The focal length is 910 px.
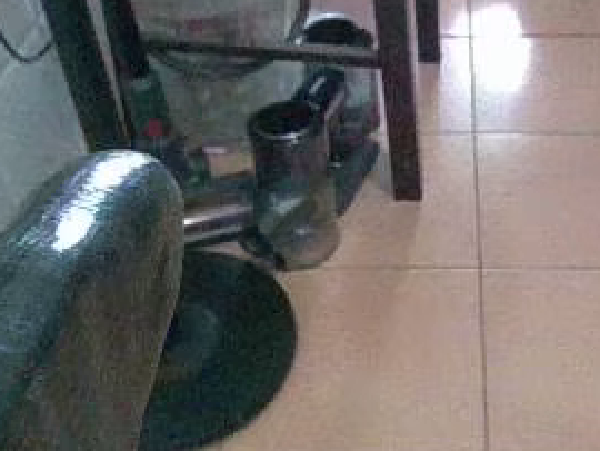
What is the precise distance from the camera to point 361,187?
4.330 ft

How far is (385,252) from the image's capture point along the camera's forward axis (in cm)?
122.2

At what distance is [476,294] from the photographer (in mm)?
1143

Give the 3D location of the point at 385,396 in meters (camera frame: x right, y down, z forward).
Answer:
(0.099, 0.195, 1.051)

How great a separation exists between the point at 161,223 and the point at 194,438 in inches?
37.70

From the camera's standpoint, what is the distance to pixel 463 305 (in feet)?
3.711

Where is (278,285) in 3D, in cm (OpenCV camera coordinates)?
(-2.4, 7.4, 115.3)

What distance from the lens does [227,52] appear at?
3.854 feet

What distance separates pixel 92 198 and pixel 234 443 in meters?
0.978

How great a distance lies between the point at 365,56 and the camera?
112.1 centimetres

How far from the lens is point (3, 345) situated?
0.068 metres

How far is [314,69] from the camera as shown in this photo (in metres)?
1.203

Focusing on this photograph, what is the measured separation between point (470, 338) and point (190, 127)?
49.5cm

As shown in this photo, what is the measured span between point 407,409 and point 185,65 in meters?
0.533

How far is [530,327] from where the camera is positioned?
1091mm

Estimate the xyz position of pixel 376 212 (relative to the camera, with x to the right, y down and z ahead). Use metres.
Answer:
(0.109, -0.019, 1.285)

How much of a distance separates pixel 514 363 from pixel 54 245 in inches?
40.39
